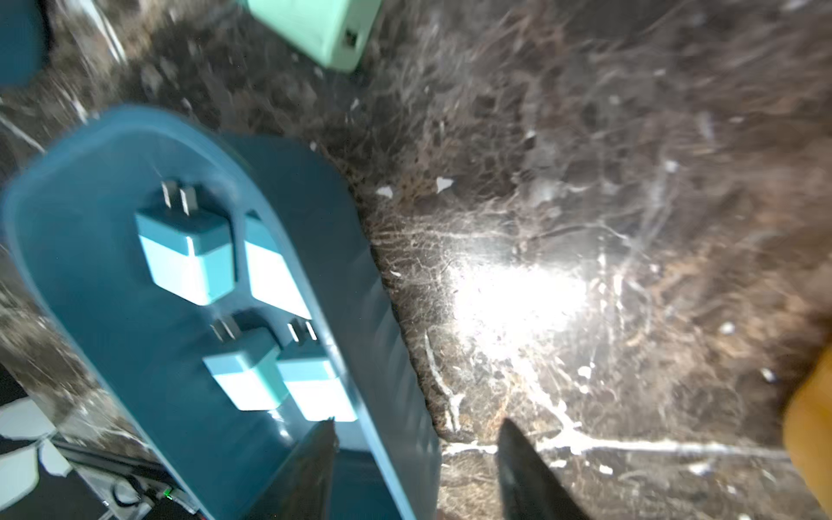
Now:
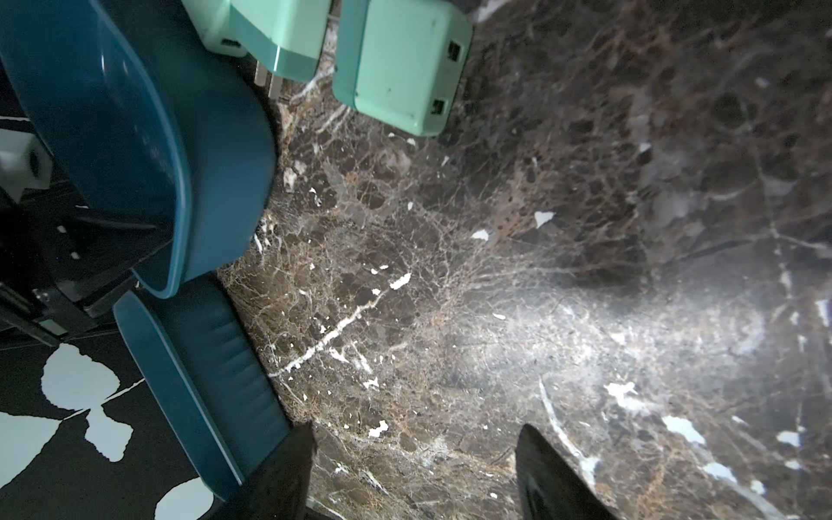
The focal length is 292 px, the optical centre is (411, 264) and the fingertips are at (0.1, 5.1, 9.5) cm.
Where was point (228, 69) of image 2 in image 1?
out of view
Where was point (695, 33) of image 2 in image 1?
[581, 40]
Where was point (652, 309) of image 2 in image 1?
[517, 275]
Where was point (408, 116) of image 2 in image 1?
[316, 38]
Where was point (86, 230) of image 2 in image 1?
out of view
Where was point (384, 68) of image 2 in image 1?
out of view
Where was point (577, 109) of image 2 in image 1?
[484, 83]
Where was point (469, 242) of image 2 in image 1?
[374, 198]
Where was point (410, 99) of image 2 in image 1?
[319, 17]
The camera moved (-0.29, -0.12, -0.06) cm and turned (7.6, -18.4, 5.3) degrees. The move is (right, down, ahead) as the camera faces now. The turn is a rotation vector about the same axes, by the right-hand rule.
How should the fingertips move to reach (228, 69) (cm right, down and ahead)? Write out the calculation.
Match in image 1: out of view, so can't triangulate
Estimated depth ≈ 17.3 cm
Right of the camera ≈ -10.9 cm
Down from the camera ≈ -10.8 cm
Offset = (right, down, depth) − fingertips = (-10.9, -10.8, 17.3) − (0.1, 5.1, 9.5) = (-11.0, -15.9, 7.8) cm
Would the fingertips close on that exact spot? no
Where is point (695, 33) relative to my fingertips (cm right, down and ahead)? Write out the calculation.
Match in image 1: (581, 40)
Lens distortion: small, but non-square pixels can throw off triangulation
Estimated depth ≈ 8.5 cm
Right of the camera ≈ 8.3 cm
Down from the camera ≈ -6.3 cm
Offset = (right, down, depth) − fingertips = (8.3, -6.3, 8.5) − (0.1, 5.1, 9.5) = (8.2, -11.4, -1.0) cm
Would the fingertips close on that exact spot? no
